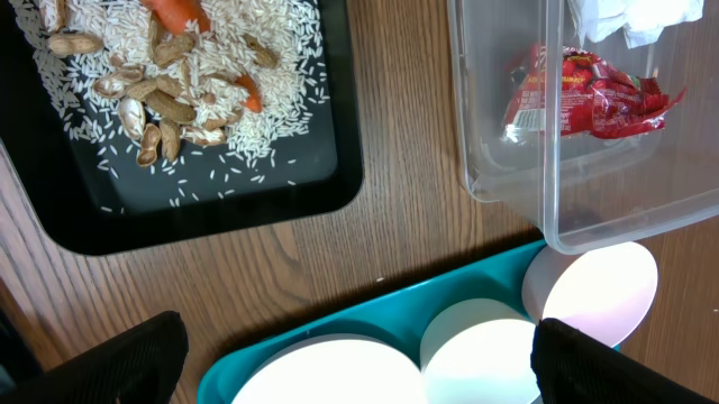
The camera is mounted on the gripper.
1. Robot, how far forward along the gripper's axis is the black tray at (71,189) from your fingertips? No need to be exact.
13 cm
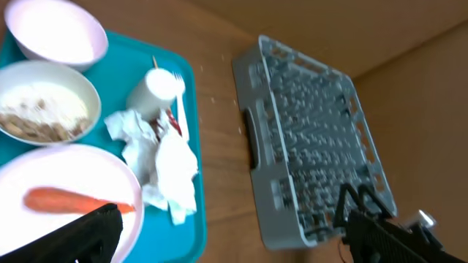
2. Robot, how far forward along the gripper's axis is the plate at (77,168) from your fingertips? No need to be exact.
20 cm
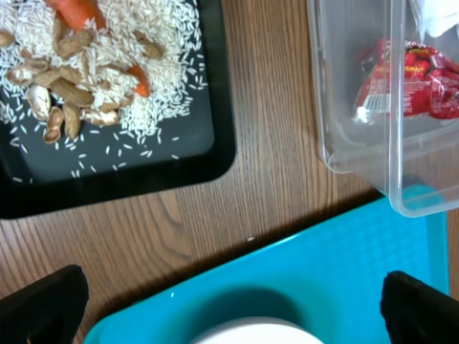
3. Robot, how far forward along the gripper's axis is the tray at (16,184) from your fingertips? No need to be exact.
14 cm
